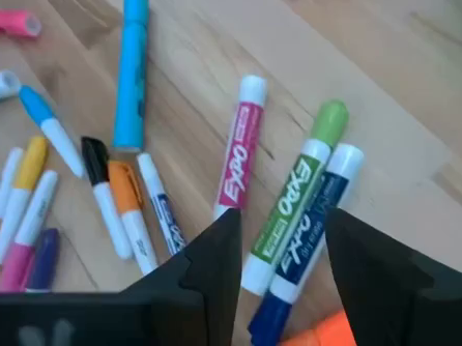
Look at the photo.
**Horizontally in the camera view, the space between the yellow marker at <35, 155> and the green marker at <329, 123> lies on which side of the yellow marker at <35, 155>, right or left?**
Right.

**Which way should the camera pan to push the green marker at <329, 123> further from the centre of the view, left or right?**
Left.

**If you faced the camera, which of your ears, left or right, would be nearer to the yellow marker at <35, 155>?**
Right.

